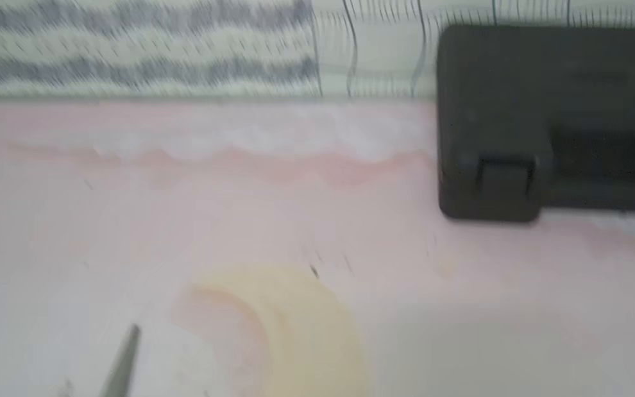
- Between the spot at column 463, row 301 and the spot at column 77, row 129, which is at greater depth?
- the spot at column 77, row 129
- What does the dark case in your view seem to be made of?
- It seems to be made of hard plastic.
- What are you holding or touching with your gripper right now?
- I don't appear to be holding or touching anything in this view.
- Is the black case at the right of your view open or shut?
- The black case looks shut.
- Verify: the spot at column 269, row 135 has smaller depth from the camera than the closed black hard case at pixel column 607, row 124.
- no
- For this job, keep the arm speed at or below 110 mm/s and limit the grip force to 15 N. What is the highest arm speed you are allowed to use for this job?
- 110 mm/s
